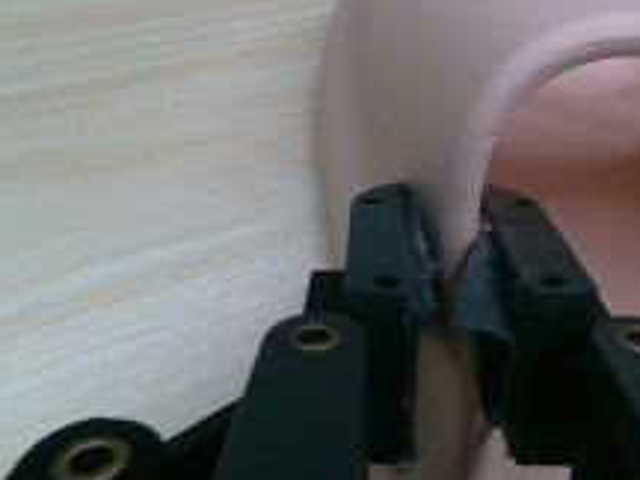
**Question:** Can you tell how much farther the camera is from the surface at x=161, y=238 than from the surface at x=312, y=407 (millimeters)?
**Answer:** 91 millimeters

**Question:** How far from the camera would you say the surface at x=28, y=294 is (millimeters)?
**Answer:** 142 millimeters

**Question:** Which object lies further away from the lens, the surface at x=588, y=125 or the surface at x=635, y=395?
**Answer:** the surface at x=588, y=125

